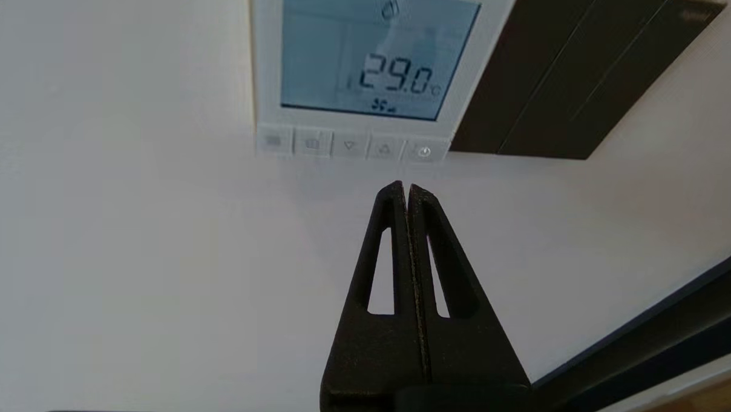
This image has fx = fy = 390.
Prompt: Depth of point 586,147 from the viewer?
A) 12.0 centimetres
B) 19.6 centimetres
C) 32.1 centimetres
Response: B)

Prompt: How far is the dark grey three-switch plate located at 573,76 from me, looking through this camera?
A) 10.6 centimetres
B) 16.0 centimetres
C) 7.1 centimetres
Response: B)

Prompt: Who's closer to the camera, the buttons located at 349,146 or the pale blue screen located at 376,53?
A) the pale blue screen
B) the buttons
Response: A)

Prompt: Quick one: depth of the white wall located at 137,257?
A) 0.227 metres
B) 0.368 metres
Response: A)

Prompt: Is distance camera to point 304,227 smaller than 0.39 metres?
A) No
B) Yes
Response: B)

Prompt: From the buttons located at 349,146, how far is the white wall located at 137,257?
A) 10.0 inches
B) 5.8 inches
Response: B)

